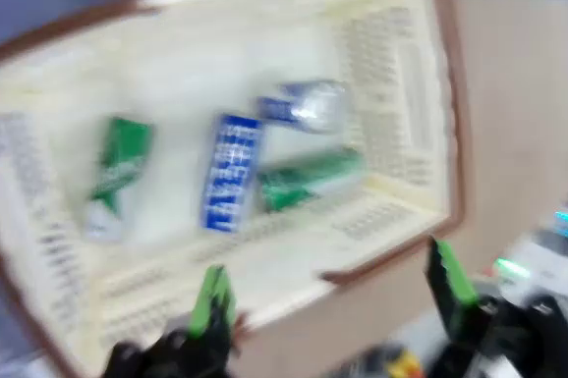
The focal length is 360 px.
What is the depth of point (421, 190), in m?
0.365
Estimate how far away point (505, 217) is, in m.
0.745
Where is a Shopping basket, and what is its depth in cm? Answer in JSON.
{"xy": [427, 108], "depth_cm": 31.9}
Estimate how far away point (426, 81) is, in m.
0.310
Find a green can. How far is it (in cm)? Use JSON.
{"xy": [116, 172], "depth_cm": 34.2}
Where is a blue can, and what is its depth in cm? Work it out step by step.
Location: (232, 172)
Edge pixels: (220, 231), (242, 115)
Size in pixels = √((242 − 220)² + (231 − 115)²) = 118 px
Actual size ≈ 13.3 cm
Distance = focal length × actual size / size in pixels = 360 × 13.3 / 118 = 40.6 cm
